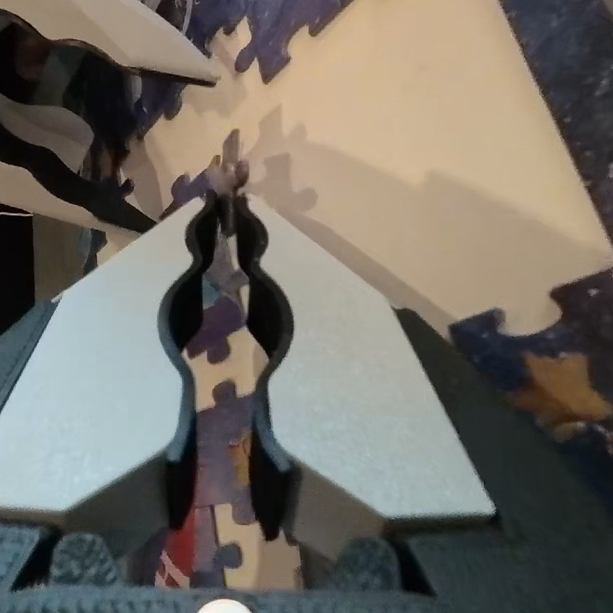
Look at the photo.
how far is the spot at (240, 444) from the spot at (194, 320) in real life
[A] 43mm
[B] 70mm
B

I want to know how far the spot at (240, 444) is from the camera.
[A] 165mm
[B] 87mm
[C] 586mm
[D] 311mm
A

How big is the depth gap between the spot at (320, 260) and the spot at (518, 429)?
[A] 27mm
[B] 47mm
A

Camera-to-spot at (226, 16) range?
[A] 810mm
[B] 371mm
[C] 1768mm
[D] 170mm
D

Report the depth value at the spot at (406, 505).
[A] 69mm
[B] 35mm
A

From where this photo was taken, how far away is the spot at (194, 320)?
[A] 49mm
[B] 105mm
B

